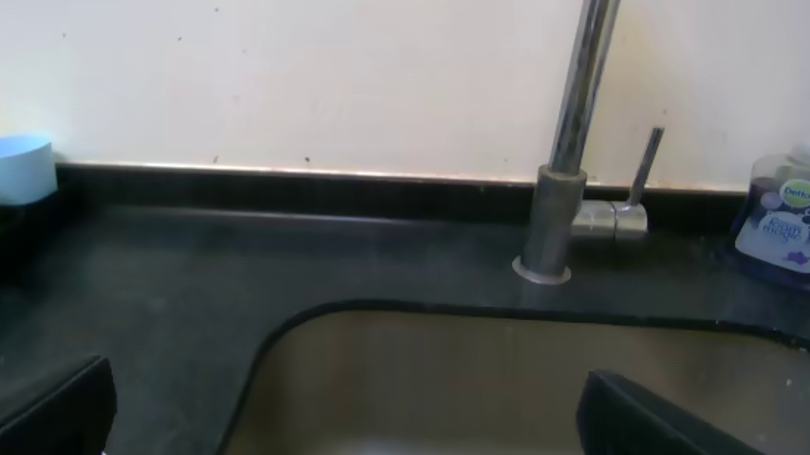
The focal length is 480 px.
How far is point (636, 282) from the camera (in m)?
0.411
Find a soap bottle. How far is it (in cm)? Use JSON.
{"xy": [775, 247], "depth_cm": 41.4}
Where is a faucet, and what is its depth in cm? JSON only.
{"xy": [564, 217], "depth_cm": 38.7}
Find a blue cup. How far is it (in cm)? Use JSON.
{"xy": [16, 157], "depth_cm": 44.2}
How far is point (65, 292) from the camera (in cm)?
39.3
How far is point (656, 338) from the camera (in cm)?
37.0
